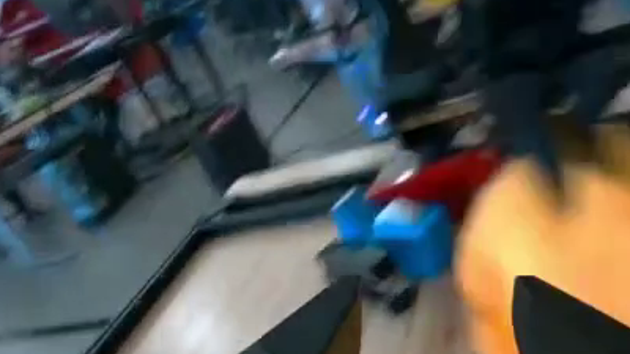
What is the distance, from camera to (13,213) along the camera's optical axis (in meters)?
3.955

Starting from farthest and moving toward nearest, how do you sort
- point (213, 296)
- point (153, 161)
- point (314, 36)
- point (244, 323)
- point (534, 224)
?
1. point (153, 161)
2. point (314, 36)
3. point (213, 296)
4. point (244, 323)
5. point (534, 224)

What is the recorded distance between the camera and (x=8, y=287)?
3555mm

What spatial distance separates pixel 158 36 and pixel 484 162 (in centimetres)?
473.2

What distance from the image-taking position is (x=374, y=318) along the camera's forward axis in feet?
1.525

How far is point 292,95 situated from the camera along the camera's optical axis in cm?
435.8

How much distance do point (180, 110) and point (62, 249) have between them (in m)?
1.694

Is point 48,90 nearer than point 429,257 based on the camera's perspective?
No

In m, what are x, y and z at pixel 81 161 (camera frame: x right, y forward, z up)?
(-1.624, 3.878, 0.100)

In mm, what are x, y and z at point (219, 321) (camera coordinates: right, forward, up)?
(-103, 576, -161)

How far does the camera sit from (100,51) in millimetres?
4556

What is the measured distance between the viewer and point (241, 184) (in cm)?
87.6

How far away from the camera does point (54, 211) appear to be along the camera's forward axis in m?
4.166

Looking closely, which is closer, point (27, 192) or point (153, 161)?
point (27, 192)

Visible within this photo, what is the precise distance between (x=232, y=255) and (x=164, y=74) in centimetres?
445.6

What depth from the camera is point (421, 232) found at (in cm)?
46.2

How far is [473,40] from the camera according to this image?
0.277 m

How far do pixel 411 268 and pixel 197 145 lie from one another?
276.6 cm

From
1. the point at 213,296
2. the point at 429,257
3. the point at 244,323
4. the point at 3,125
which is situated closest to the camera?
the point at 429,257

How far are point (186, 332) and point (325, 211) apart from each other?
0.737ft

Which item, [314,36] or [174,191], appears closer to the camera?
[314,36]

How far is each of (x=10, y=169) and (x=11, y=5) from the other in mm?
1446

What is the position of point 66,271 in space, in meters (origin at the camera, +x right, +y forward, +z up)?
(-1.524, 3.388, -0.597)
